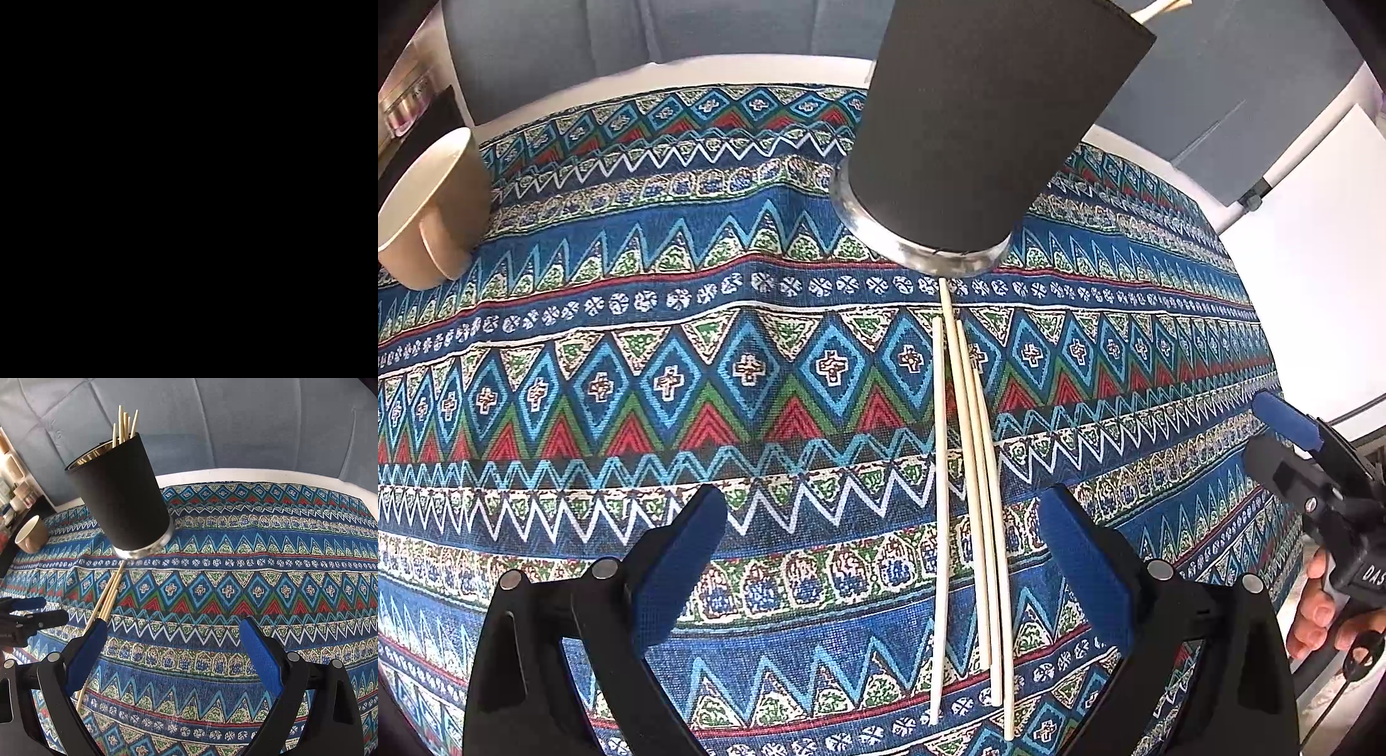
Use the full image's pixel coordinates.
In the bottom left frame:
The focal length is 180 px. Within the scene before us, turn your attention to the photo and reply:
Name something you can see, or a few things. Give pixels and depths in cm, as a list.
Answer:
- holder (122, 492): 18.3 cm

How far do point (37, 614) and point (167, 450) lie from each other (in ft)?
1.282

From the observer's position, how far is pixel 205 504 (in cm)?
31.2

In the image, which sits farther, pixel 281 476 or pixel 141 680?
pixel 281 476

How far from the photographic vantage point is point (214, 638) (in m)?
0.177

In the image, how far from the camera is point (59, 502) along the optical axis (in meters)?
0.484

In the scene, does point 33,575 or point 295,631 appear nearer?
point 295,631

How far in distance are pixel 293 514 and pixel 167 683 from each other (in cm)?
30.8

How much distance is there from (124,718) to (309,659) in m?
0.213

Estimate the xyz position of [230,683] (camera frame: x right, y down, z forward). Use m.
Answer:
(0.045, 0.116, 0.148)

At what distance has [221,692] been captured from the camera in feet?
0.476

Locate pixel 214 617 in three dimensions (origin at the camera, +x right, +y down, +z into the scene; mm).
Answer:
(29, 56, 194)

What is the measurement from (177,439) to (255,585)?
12.98 inches

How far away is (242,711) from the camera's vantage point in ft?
0.420

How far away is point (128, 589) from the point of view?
0.234 meters

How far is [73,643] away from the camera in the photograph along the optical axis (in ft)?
0.236

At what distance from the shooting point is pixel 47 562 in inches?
12.29

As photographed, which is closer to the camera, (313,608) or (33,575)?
(313,608)
